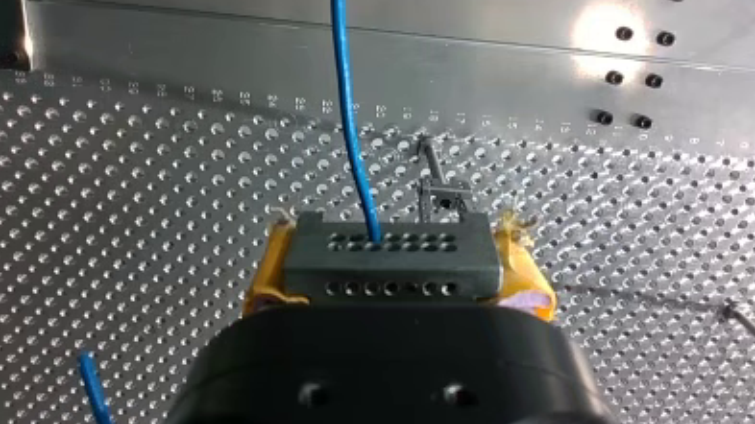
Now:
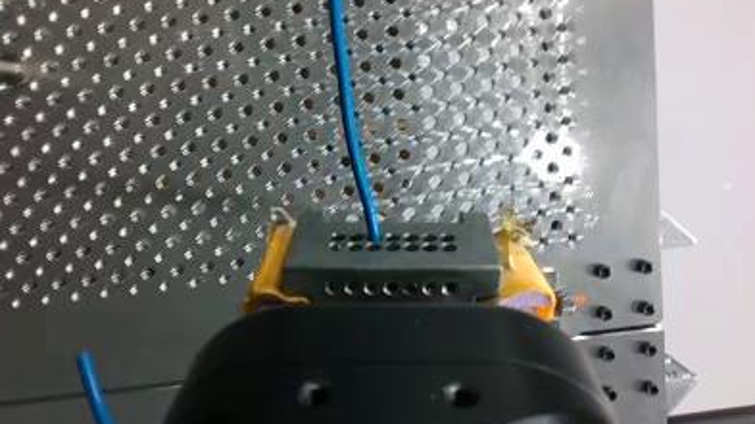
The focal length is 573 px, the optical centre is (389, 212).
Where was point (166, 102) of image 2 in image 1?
out of view
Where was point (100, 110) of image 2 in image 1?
out of view
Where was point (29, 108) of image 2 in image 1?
out of view
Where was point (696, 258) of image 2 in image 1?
out of view
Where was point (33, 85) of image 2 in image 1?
out of view
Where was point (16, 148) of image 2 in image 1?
out of view
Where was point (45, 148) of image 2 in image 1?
out of view
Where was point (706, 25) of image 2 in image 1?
out of view
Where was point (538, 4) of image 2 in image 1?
out of view
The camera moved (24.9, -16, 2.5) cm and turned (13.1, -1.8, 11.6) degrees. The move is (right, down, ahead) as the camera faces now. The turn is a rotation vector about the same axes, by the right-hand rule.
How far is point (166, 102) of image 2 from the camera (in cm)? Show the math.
Same point in image 1: out of view, so can't triangulate
Depth by eye ≈ 37.7 cm
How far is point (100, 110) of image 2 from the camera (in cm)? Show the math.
Same point in image 1: out of view, so can't triangulate
Depth by eye ≈ 37.5 cm
